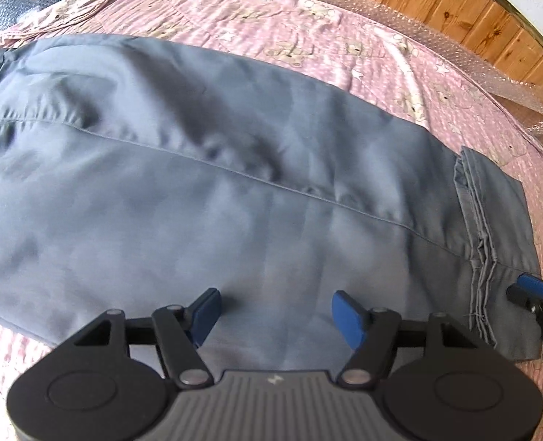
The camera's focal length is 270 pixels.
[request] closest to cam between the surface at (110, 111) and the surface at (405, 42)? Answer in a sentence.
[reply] The surface at (110, 111) is closer to the camera.
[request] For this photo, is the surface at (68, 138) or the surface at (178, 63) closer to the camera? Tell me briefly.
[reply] Going with the surface at (68, 138).
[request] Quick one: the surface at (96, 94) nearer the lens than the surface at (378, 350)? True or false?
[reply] false
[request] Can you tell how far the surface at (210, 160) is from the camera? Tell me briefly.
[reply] Roughly 181 millimetres.
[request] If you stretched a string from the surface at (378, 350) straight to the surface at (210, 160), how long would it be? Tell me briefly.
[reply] About 157 millimetres.
